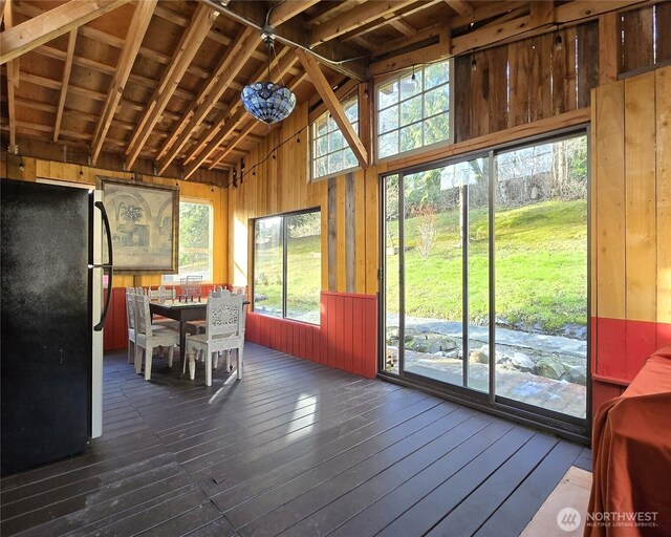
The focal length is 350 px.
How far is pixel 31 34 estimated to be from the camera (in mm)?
2568

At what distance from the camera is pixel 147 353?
3.98 m

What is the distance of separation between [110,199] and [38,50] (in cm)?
233

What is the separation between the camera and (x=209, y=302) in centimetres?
376

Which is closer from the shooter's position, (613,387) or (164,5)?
(613,387)

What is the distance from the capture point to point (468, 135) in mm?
3217

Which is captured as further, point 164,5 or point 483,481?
point 164,5

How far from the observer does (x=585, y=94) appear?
2580 millimetres

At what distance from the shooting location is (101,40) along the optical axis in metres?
3.49

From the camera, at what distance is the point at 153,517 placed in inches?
69.8

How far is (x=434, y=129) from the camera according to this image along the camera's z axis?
11.5 feet

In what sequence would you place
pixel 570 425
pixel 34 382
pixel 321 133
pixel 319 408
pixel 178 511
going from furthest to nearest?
pixel 321 133, pixel 319 408, pixel 570 425, pixel 34 382, pixel 178 511

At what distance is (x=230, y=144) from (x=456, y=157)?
13.0ft

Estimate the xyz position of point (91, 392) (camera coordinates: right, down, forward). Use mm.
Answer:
(-1732, 883, 2504)

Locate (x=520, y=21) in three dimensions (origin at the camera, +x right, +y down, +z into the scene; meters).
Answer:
(1.49, -1.99, 2.84)

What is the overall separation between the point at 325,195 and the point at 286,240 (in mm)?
1185

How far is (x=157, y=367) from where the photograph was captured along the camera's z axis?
4441 millimetres

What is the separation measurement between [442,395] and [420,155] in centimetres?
239

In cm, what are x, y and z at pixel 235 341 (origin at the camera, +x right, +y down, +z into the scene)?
(-114, 83, 402)

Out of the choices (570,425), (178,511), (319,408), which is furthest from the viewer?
(319,408)

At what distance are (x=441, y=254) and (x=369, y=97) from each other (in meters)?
2.03

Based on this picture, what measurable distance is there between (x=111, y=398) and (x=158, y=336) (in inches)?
32.5

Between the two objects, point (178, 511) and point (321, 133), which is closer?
point (178, 511)
